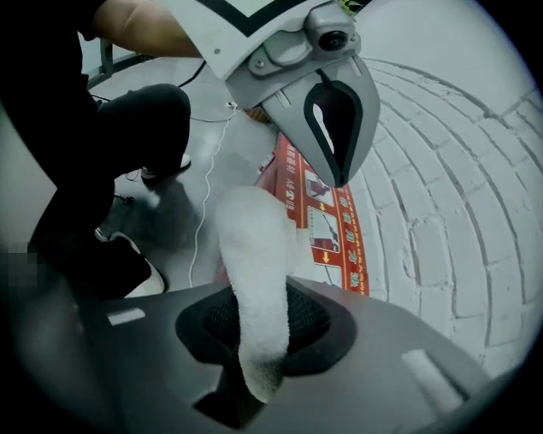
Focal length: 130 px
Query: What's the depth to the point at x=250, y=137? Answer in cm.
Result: Around 105.7 cm.
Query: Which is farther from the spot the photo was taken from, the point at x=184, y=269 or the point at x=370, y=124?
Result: The point at x=184, y=269.
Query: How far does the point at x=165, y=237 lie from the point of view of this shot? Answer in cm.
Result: Around 54.1 cm.
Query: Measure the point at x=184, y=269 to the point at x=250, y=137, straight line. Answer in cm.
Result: Around 113.2 cm.
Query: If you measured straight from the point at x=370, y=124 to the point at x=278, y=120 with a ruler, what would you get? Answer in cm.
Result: Around 7.8 cm.
